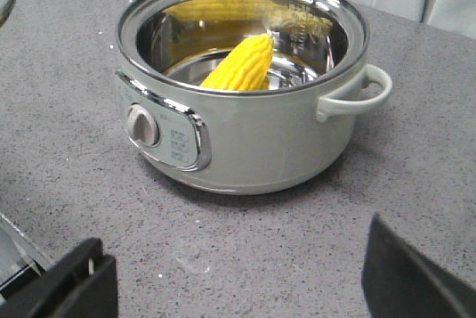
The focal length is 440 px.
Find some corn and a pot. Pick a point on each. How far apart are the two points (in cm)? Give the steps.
Corn: at (242, 71), depth ≈ 43.4 cm
Pot: at (218, 141), depth ≈ 36.2 cm
Gap across the image ≈ 7.3 cm
Depth gap = 43.4 - 36.2 = 7.2 cm
Straight-line distance = sqrt(gap across the image^2 + depth gap^2) = sqrt(7.3^2 + 7.2^2) = 10.3 cm
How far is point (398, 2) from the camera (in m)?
0.712
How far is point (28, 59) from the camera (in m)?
0.628
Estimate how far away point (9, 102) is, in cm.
55.1
